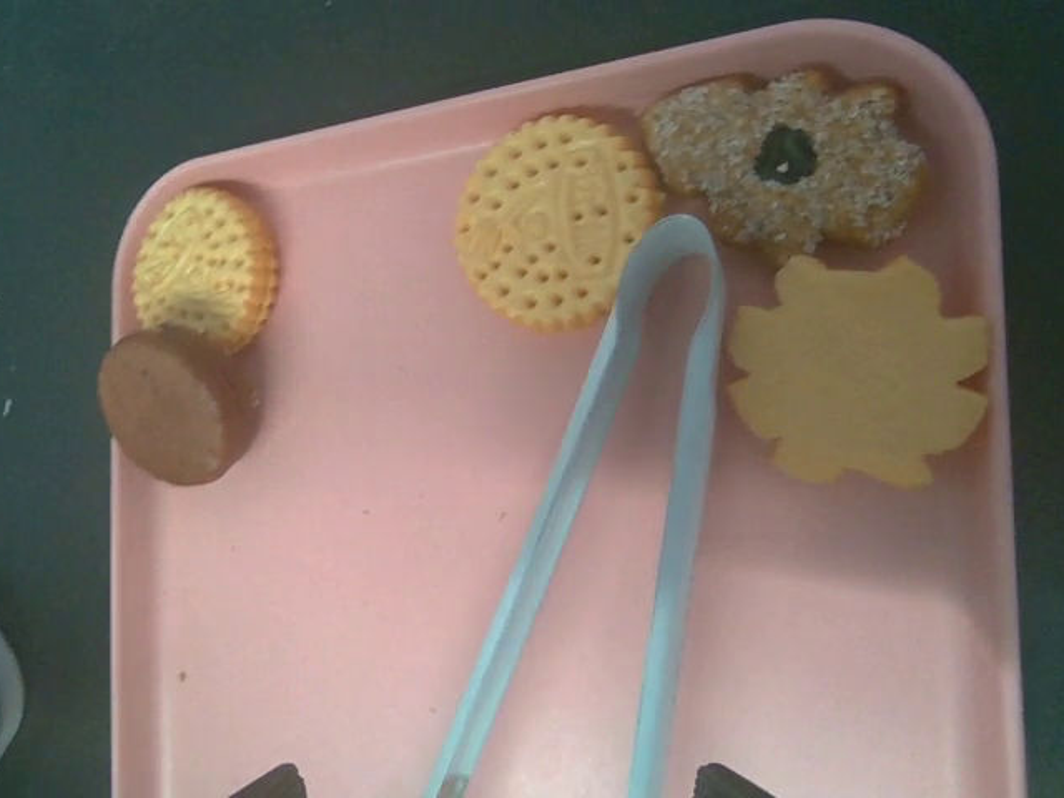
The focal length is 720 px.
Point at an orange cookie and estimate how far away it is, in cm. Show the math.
Location: (561, 206)
Edge pixels: (502, 313), (603, 124)
Apparent size = sqrt((603 - 502)^2 + (313 - 124)^2) = 214 px
True size: about 4.6 cm
Depth = focal length * true size / apparent size = 720 * 4.6 / 214 = 15.5 cm
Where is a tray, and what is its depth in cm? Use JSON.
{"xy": [311, 572], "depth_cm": 19.6}
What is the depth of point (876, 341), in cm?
12.9
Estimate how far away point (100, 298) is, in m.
0.238
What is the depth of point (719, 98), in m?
0.143
